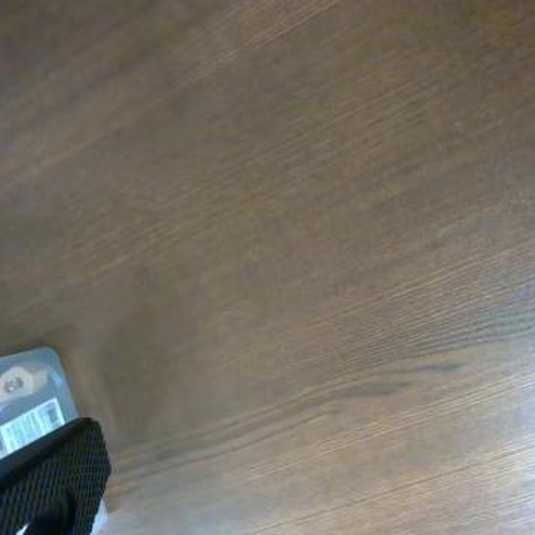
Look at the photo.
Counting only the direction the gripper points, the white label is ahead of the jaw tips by 212 mm.
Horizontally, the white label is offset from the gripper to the left.
